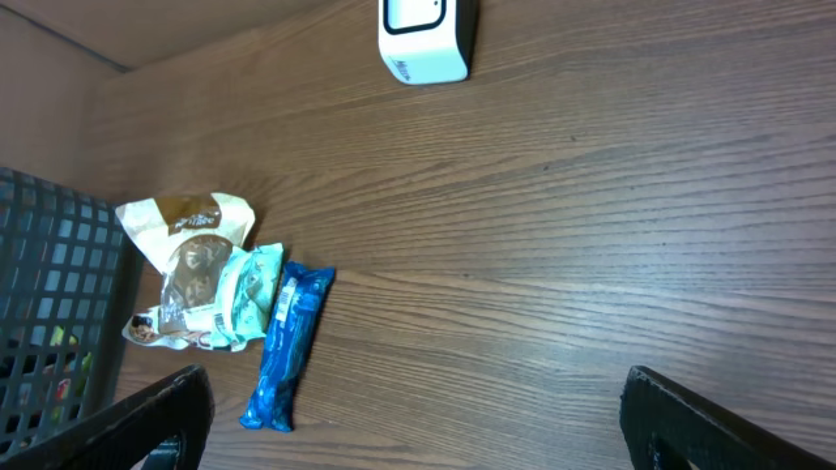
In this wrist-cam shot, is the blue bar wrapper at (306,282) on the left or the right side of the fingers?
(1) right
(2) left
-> 2
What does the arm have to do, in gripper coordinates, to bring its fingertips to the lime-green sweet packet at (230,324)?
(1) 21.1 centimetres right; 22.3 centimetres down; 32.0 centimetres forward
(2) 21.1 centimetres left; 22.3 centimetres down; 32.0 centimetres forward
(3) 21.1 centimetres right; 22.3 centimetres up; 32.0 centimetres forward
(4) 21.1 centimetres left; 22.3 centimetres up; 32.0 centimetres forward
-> 2
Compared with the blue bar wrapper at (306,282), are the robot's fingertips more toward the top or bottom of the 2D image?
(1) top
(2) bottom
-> 2
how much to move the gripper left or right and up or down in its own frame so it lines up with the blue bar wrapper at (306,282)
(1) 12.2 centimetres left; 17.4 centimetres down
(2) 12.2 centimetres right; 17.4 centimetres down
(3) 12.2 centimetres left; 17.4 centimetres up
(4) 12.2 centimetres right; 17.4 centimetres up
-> 1
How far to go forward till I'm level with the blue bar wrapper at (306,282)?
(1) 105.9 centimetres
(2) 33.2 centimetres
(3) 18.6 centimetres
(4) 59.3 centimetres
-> 2
